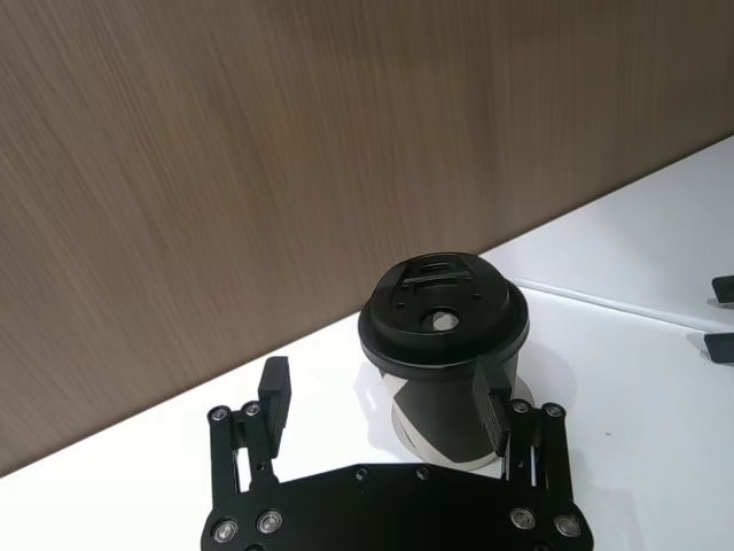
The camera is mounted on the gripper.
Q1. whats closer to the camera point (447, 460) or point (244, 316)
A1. point (447, 460)

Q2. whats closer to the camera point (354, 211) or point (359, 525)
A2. point (359, 525)

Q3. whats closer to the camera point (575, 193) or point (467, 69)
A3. point (467, 69)

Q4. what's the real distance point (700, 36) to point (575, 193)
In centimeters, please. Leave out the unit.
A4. 21.9

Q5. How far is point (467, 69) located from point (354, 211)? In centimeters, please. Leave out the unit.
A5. 15.7

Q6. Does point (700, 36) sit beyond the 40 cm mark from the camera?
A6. Yes

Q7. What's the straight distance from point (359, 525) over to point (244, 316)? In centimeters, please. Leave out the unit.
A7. 29.3

